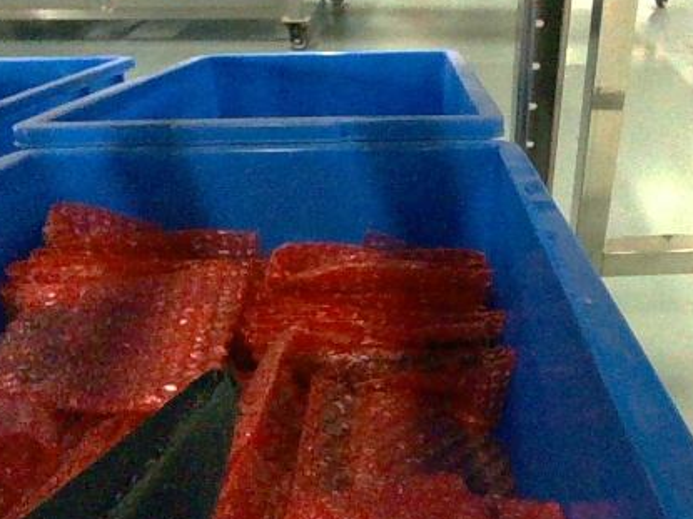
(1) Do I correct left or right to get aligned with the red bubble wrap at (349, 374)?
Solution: Going by the photo, left.
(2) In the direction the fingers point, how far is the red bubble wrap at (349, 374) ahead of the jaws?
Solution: About 0.202 m along the axis.
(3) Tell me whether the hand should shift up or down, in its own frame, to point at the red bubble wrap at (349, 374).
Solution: Move the gripper down.
